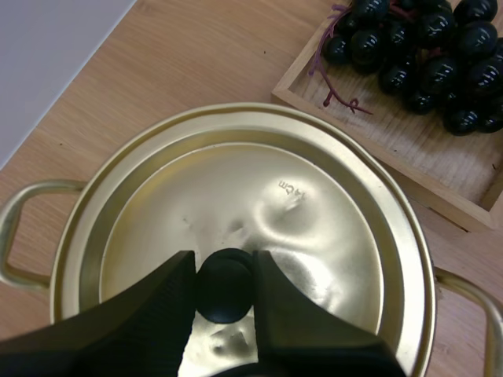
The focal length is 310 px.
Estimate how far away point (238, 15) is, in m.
0.24
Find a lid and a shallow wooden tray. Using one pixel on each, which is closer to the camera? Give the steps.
Lid: at (248, 177), depth ≈ 14.5 cm
Shallow wooden tray: at (451, 173), depth ≈ 20.2 cm
Depths: 14.5 < 20.2
Closer to the camera: lid
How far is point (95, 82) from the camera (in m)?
0.24
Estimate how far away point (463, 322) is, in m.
0.19
